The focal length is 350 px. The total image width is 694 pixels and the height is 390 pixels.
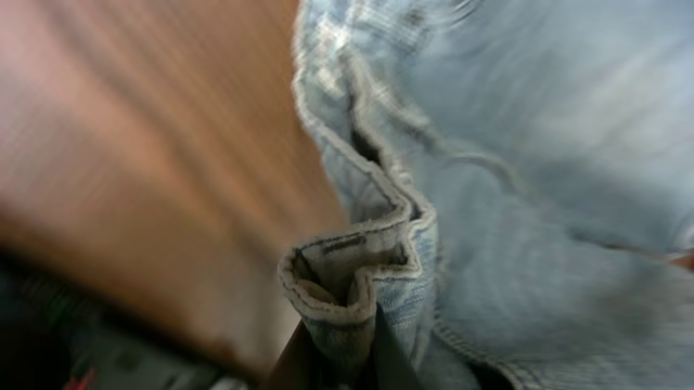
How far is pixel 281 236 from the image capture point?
25.5 centimetres

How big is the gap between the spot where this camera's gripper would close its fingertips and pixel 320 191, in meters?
0.160

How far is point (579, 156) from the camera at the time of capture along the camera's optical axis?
0.322 m

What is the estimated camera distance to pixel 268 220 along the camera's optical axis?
0.246 m

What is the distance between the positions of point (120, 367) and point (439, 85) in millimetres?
283

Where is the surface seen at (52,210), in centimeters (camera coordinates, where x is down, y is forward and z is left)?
(0.8, 20.1, 17.0)

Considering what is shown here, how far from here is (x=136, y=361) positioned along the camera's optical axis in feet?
0.733

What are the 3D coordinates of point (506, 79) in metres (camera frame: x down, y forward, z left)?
(-0.088, 0.263, -0.120)

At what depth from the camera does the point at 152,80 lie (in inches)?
7.48

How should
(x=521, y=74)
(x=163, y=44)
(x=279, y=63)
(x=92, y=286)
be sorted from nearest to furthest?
(x=163, y=44) → (x=279, y=63) → (x=92, y=286) → (x=521, y=74)

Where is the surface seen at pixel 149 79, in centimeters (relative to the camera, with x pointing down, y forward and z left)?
(-6.3, 18.9, 10.8)

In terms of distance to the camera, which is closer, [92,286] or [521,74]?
[92,286]

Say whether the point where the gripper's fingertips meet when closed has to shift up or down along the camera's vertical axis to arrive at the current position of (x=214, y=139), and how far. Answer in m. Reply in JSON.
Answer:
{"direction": "up", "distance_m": 0.068}

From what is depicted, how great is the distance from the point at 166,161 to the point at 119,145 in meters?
0.025

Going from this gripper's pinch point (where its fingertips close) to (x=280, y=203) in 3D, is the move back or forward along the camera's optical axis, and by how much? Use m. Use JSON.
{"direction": "forward", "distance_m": 0.149}

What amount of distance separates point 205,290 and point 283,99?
0.148 meters

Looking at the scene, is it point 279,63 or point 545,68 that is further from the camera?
point 545,68

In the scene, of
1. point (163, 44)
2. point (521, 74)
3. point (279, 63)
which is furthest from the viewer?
point (521, 74)

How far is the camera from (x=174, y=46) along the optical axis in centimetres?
18.6

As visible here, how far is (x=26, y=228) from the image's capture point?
0.201 metres

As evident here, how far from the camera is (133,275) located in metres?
0.233

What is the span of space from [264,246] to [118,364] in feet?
0.374

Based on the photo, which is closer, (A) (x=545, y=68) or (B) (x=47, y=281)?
(B) (x=47, y=281)

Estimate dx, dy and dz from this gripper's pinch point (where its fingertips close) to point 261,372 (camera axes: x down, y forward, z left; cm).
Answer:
(11.9, 20.9, 7.4)

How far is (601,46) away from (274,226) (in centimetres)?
28.8

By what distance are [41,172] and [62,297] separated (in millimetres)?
72

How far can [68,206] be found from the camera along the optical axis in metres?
0.203
